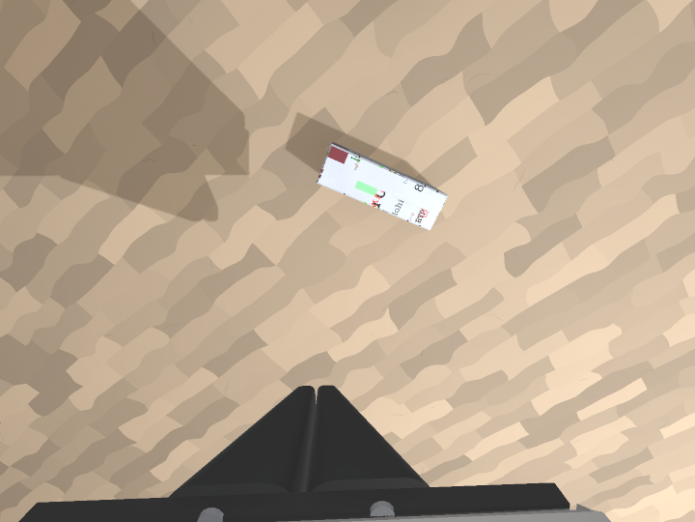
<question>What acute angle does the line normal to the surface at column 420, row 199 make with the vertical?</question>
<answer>0°</answer>
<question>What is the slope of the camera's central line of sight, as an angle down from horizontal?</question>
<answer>69°</answer>
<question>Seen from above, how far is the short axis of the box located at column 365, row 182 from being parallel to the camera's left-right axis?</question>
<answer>67°</answer>
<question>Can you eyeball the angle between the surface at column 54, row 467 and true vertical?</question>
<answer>90°</answer>
